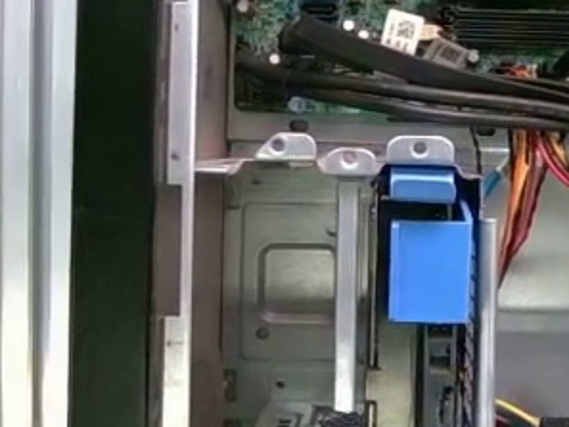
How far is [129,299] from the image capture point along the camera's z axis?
18.6 centimetres

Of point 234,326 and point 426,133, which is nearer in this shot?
point 426,133

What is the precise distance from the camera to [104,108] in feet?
0.599

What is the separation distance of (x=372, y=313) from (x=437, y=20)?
0.160 meters

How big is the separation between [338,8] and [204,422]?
175 millimetres

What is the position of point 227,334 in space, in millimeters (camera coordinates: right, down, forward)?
(-25, 54, 359)

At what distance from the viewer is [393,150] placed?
19.1 centimetres

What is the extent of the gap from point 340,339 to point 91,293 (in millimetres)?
62

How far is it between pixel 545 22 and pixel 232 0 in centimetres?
13.7

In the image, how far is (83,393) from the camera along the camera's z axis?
0.620ft

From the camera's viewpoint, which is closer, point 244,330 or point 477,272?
point 477,272

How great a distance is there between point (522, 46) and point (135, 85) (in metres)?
0.195

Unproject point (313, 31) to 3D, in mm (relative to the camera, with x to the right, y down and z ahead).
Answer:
(10, -67, 275)

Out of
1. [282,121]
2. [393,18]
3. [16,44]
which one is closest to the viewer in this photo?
[393,18]

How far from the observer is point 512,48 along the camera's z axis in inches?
12.45

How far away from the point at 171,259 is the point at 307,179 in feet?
0.547

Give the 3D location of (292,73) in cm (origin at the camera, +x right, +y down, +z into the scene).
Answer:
(0.3, -5.2, 28.4)

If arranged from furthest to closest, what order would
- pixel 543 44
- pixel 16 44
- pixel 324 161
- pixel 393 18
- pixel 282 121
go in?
pixel 16 44 > pixel 282 121 > pixel 543 44 > pixel 393 18 > pixel 324 161

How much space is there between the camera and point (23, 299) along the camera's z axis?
1.228 feet

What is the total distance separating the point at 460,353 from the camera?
0.200 metres

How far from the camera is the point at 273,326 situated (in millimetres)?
357

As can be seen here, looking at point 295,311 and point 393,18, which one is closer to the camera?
point 393,18

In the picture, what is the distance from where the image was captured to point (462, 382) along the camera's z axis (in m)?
0.202
